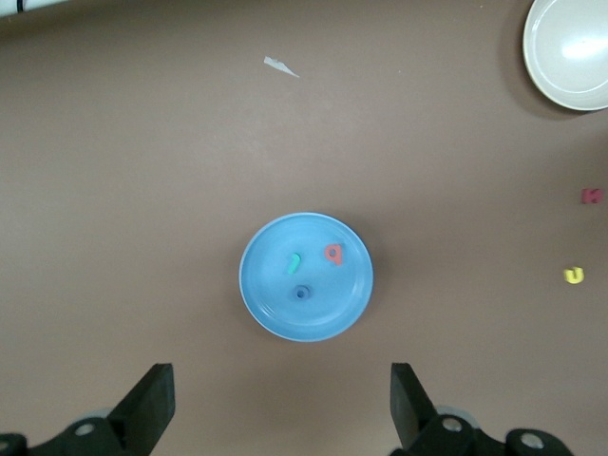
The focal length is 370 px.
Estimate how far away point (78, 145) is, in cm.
53.1
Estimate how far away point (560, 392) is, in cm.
61.1
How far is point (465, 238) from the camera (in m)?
0.568
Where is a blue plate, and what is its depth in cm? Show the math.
Location: (275, 313)
Endpoints: (238, 277), (373, 277)
Apparent span = 373 - 238 = 135 px
Real span: about 19.9 cm
Depth = focal length * real span / apparent span = 370 * 19.9 / 135 = 54.5 cm
